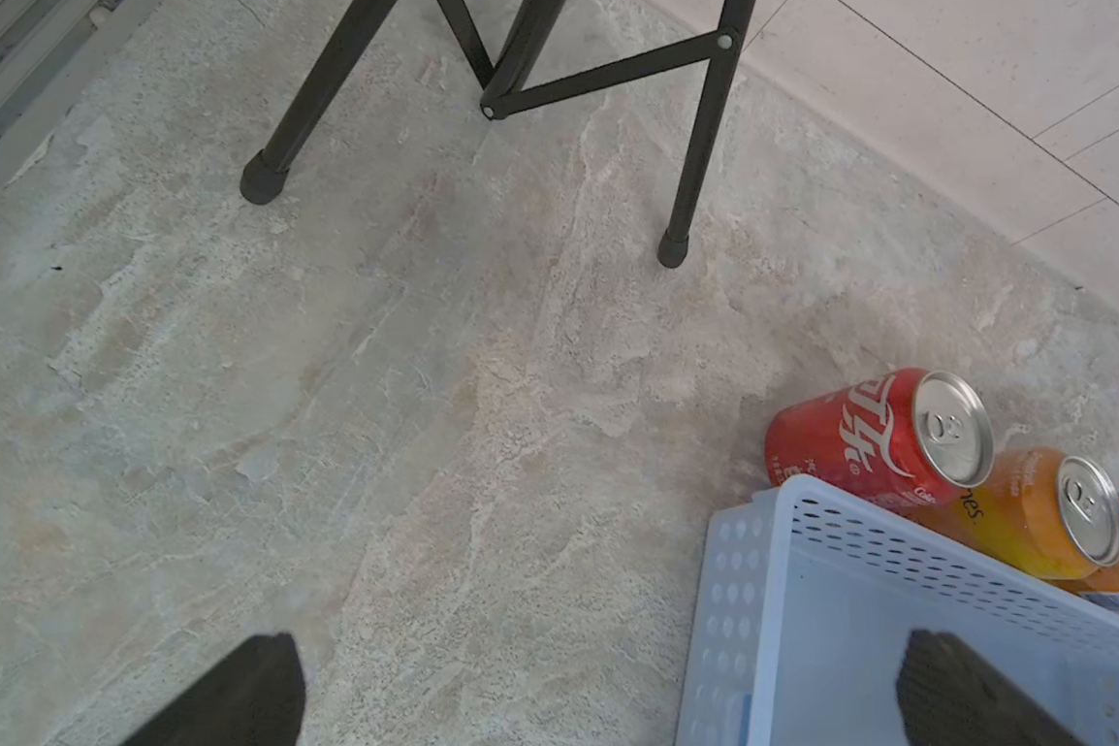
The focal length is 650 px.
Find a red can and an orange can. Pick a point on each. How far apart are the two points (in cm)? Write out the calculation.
Red can: pixel (893, 437), depth ≈ 31.1 cm
Orange can: pixel (1041, 517), depth ≈ 33.1 cm
Gap in the image plane ≈ 9.5 cm
Depth gap = 33.1 - 31.1 = 2.0 cm
Straight-line distance = √(gap in the image plane² + depth gap²) = √(9.5² + 2.0²) = 9.7 cm
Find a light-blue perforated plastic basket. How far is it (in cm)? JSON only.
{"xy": [821, 574], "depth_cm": 38.6}
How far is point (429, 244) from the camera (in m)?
0.353
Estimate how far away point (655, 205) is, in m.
0.430
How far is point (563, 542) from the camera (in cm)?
33.1
